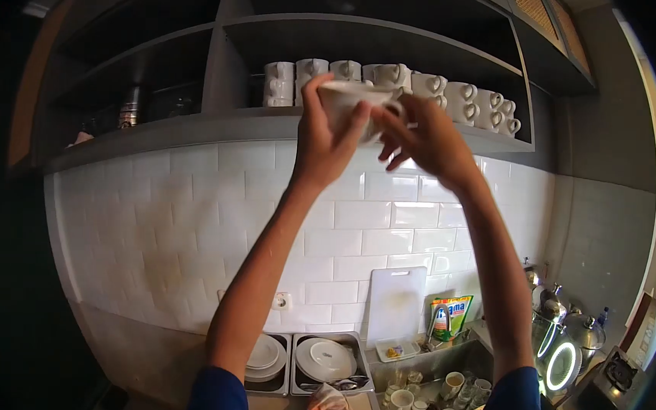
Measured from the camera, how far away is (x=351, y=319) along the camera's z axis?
862mm

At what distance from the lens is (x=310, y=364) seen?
665mm

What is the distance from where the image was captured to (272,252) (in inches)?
9.72

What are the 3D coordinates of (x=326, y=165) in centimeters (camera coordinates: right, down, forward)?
(-0.1, -4.2, 25.1)

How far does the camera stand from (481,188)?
0.602ft

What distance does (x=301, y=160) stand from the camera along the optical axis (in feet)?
0.859

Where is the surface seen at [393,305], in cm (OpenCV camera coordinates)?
(26.1, 39.6, 85.0)

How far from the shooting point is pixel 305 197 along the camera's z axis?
25.6 cm

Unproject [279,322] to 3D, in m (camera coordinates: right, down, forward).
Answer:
(-0.191, 0.463, 0.838)

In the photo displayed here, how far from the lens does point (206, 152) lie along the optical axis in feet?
2.367

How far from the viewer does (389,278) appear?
2.761 feet

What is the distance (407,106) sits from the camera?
0.221m
